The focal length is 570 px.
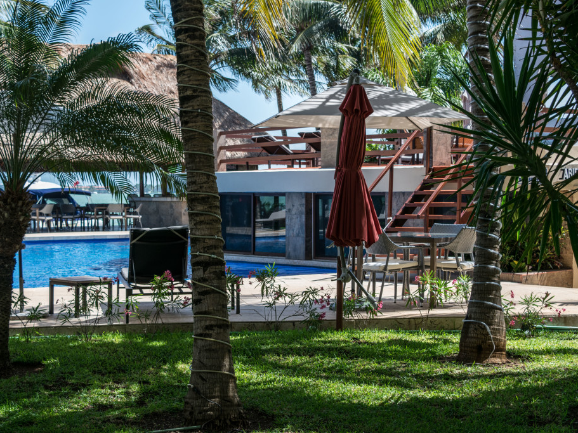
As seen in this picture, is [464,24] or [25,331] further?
[464,24]

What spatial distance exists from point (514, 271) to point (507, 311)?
3773 millimetres

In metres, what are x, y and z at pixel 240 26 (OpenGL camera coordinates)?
(-1.58, 6.22, -18.55)

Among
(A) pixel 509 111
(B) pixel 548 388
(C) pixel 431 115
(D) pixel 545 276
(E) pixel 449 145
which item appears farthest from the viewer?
(E) pixel 449 145

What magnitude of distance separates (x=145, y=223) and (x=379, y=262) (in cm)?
1492

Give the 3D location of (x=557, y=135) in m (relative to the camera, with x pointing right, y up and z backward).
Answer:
(1.46, 0.44, -3.11)

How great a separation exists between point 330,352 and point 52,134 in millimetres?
3406

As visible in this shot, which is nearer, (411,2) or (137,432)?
(137,432)

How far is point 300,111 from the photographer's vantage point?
7334 mm

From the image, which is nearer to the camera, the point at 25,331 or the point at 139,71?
the point at 25,331

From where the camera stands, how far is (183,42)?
356cm

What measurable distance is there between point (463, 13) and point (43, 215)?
18.3m

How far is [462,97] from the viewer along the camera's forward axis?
3245 cm

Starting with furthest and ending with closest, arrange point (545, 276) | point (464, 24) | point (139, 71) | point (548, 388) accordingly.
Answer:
1. point (139, 71)
2. point (464, 24)
3. point (545, 276)
4. point (548, 388)

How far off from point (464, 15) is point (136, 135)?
1277cm

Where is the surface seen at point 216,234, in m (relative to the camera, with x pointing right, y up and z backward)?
(-0.46, -0.12, -3.56)

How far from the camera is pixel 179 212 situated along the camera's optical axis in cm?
2058

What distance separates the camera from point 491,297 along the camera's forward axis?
16.4 ft

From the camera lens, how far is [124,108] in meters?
5.45

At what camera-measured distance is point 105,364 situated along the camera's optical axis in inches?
192

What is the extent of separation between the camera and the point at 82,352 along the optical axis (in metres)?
5.18

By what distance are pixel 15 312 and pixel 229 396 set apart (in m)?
3.86

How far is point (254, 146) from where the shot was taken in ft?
51.0
